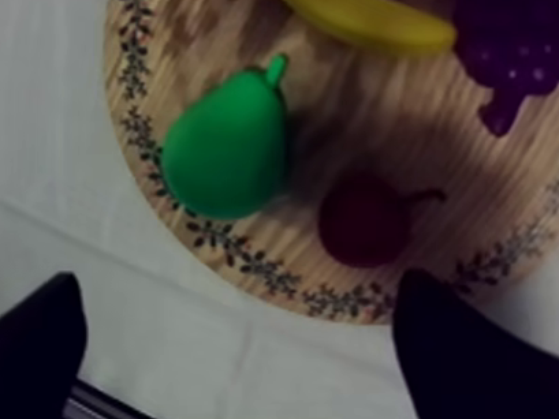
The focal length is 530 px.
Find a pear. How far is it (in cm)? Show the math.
Pixel: (223, 153)
Opposite edges: (223, 219), (225, 82)
Apparent span = sqrt((225 - 223)^2 + (219 - 82)^2) = 137 px
True span: about 7.2 cm
Distance from the camera = focal length * true span / apparent span = 530 * 7.2 / 137 = 27.9 cm
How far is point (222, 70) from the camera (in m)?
0.310
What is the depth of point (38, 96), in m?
0.363
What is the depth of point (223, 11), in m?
0.304
